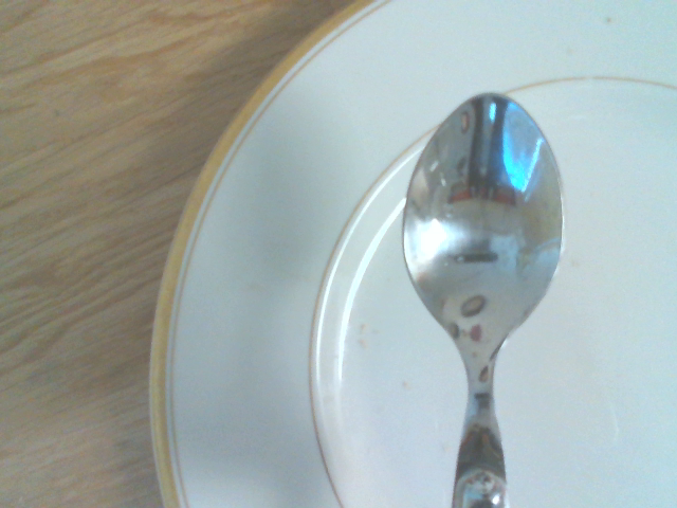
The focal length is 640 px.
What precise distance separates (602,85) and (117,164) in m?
0.152

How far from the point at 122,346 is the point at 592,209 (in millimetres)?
152

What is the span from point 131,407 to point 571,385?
0.135 meters

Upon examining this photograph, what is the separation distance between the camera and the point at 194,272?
7.19 inches

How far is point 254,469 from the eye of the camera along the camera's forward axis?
0.598ft

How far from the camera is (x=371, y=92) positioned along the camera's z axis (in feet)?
0.617

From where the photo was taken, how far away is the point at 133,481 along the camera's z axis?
0.653ft

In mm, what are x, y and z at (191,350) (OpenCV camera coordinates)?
(-42, 29, 182)

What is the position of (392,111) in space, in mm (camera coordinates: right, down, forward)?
(16, -40, 190)

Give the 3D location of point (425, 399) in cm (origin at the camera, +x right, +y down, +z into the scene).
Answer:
(2.6, 4.6, 19.5)

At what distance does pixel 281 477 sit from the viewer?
0.604 feet

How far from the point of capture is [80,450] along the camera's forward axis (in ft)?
0.658

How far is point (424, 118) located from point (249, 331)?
82 millimetres

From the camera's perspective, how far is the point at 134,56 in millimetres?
212

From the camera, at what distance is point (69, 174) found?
20.9 cm

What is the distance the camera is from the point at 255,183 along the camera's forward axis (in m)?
0.186

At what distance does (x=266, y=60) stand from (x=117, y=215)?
0.069 meters

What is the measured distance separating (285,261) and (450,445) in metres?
0.074
